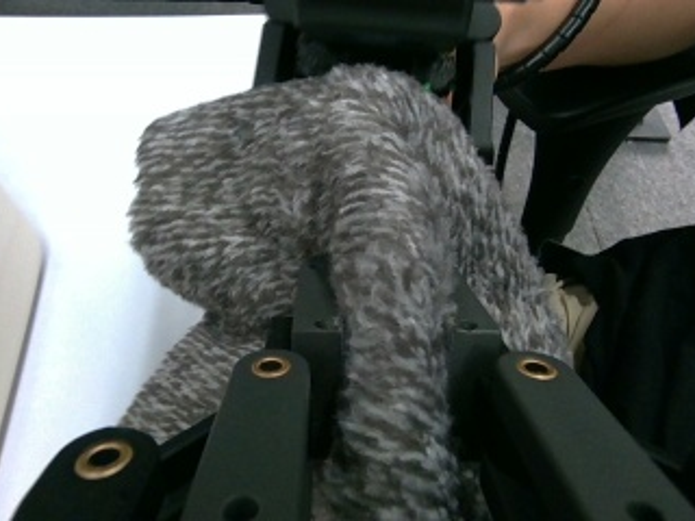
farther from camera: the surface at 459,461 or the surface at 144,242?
The surface at 144,242 is the farther one.
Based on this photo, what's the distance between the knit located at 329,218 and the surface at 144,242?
I get 52 millimetres.
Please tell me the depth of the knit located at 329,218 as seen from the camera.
I'd say 91 millimetres.
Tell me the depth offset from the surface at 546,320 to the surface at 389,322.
Roughly -29 millimetres.
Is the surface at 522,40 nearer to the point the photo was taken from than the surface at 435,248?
No.
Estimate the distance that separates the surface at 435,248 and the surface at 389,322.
The distance is about 17 millimetres.
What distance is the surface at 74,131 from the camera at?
It's roughly 345 millimetres from the lens.
